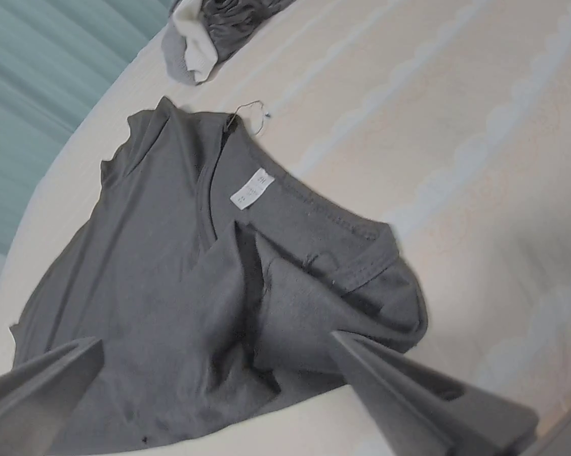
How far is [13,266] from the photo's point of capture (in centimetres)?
62.4

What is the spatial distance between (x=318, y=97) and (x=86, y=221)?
1.288 feet

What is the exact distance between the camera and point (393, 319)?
112mm

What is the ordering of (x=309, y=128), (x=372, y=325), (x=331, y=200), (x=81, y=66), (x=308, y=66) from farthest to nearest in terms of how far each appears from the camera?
1. (x=81, y=66)
2. (x=308, y=66)
3. (x=309, y=128)
4. (x=331, y=200)
5. (x=372, y=325)

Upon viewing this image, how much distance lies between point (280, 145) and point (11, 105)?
1.955 metres

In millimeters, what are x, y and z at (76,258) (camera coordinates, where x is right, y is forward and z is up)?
(-289, 292, -49)

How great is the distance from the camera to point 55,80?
1011mm

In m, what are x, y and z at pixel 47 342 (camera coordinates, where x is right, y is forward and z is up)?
(-0.314, 0.250, -0.172)

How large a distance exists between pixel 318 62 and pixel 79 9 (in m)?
1.625

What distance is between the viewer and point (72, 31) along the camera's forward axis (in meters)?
0.891

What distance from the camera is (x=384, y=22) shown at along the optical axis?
0.201 meters

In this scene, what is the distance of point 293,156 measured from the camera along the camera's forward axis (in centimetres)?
18.9

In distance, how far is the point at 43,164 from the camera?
130.1 cm

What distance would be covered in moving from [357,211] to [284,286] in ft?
0.189

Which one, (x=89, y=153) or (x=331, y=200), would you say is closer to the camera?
(x=331, y=200)

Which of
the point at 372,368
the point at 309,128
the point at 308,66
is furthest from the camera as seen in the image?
the point at 308,66

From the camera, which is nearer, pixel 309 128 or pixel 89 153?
pixel 309 128

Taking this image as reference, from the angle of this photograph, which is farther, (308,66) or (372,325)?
(308,66)

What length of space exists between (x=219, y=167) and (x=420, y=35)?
0.663 ft

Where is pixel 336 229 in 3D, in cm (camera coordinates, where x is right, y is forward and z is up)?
(2.8, 14.6, -0.1)

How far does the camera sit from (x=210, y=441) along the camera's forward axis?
4.94 inches

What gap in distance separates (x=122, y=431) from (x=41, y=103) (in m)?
1.877

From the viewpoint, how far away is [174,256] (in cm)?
20.3
